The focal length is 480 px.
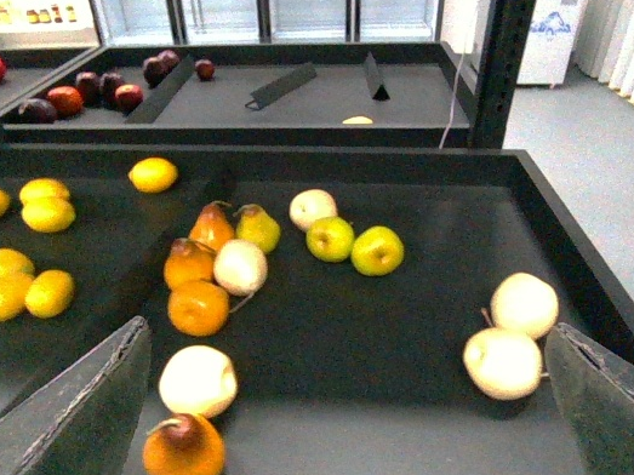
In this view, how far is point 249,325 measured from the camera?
66.5 cm

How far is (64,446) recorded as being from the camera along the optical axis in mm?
70

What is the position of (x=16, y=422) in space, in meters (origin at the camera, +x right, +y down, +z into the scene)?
(-0.043, 0.027, 0.069)

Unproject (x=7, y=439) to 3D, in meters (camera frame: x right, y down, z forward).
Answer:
(-0.043, 0.028, 0.065)

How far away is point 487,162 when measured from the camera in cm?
94.5

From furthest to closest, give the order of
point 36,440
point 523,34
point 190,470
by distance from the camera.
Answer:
point 523,34
point 190,470
point 36,440

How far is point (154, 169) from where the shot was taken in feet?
3.042

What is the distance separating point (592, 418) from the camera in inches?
3.41

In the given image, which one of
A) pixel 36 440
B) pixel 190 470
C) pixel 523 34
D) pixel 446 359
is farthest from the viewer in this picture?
pixel 523 34

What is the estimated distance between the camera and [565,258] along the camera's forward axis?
0.726 meters

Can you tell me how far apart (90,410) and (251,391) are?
0.525 metres

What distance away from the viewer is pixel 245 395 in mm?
572

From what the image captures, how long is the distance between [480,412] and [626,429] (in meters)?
0.509

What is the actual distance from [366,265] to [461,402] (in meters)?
0.248

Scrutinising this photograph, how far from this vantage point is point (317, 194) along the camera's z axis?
0.846 m

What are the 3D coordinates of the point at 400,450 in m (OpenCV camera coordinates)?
(0.088, 0.224, 0.512)

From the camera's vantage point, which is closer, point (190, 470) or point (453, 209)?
point (190, 470)

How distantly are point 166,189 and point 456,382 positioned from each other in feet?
2.128

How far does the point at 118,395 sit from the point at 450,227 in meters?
0.820

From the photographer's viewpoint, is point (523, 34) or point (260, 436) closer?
point (260, 436)

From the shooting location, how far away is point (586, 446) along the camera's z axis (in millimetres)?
89

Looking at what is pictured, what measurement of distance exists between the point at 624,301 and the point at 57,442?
0.673m

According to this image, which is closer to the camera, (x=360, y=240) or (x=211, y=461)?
(x=211, y=461)
